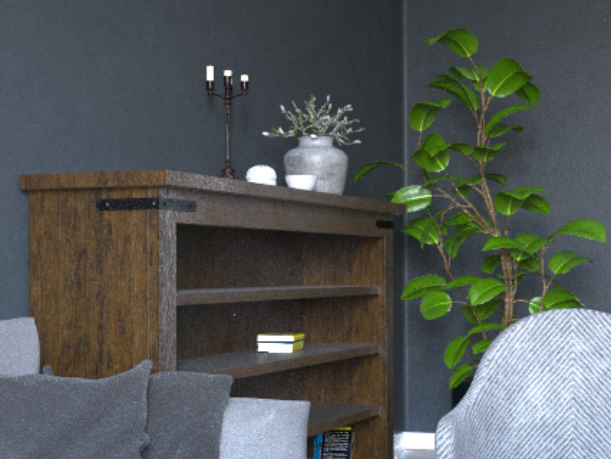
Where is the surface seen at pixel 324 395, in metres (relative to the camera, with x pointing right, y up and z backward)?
(0.08, -0.67, -5.14)

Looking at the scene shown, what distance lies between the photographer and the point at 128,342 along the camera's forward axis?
134 inches

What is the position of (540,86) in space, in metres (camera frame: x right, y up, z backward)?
(1.16, 0.71, -6.23)

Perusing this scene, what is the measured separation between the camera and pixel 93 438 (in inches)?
103

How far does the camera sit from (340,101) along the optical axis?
5.72 metres

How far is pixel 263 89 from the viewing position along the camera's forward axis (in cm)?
498

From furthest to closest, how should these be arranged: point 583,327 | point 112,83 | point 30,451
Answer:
point 112,83 > point 583,327 > point 30,451

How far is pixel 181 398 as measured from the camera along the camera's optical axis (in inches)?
114

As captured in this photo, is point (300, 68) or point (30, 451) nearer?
point (30, 451)

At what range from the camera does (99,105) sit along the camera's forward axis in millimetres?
3914

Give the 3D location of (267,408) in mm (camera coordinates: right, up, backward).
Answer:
(-88, -419, -2988)

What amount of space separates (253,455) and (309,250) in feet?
7.50

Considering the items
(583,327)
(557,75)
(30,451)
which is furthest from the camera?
(557,75)

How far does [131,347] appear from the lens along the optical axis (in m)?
3.41

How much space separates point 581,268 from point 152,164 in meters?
2.70

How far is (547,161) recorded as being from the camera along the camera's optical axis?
20.4 feet

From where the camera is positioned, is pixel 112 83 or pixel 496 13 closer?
pixel 112 83

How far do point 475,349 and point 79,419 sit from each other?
273cm

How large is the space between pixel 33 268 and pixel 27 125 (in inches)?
15.7

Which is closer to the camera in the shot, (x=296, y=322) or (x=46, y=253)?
(x=46, y=253)

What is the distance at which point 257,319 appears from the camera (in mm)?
4794

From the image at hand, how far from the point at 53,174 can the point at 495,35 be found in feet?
11.1

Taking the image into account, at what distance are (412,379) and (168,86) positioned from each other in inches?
105
